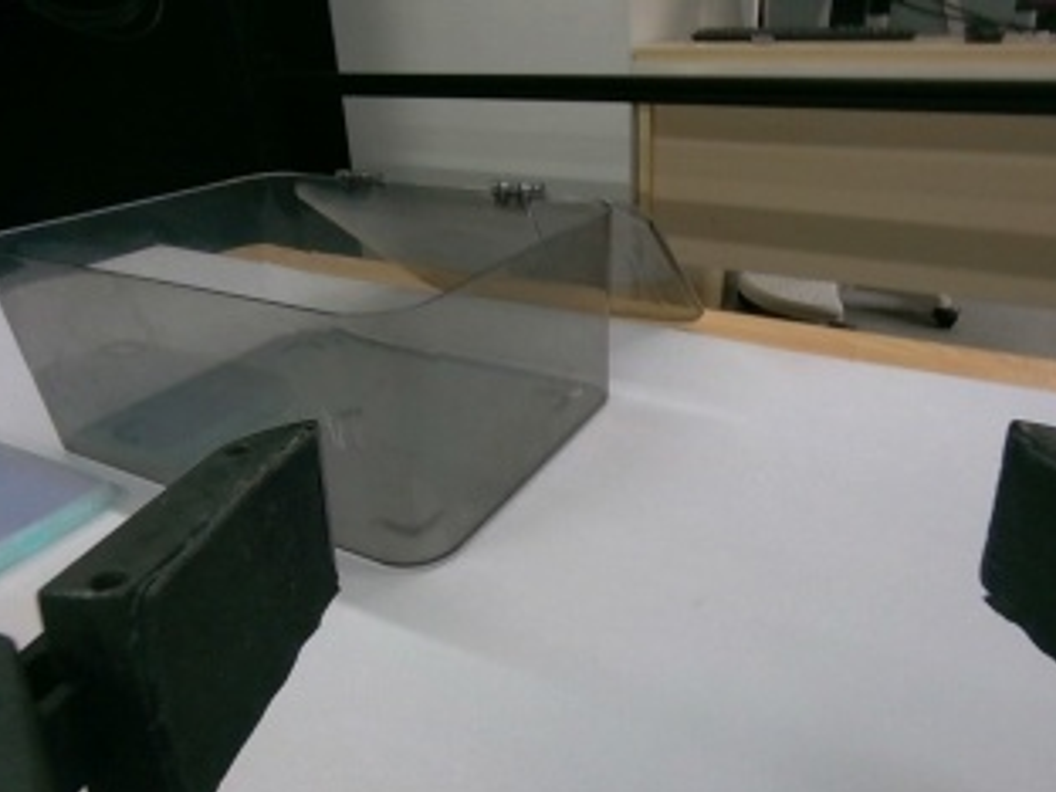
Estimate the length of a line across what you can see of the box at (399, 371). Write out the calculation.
Real size ≈ 25.3 cm
Edge pixels: (26, 352), (607, 383)
Size in the image = sqrt((607 - 26)^2 + (383 - 352)^2) = 582 px
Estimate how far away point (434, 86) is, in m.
1.25
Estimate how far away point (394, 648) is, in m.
0.23
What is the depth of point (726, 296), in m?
2.10
